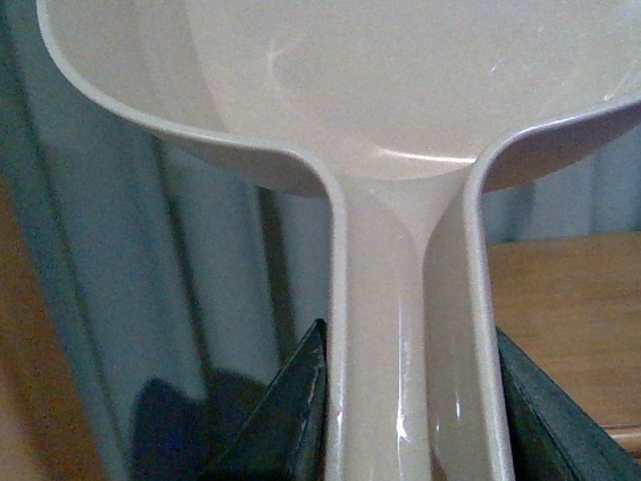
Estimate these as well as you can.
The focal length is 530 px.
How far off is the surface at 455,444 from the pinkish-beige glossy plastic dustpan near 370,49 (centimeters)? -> 13.7 cm.
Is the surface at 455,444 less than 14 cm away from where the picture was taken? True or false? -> True.
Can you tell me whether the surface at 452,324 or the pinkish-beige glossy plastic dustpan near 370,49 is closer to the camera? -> The surface at 452,324.
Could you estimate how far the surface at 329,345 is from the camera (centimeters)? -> 8.4 cm.
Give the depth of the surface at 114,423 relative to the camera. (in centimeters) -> 83.3 cm.
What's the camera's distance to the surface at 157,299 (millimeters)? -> 759 mm.
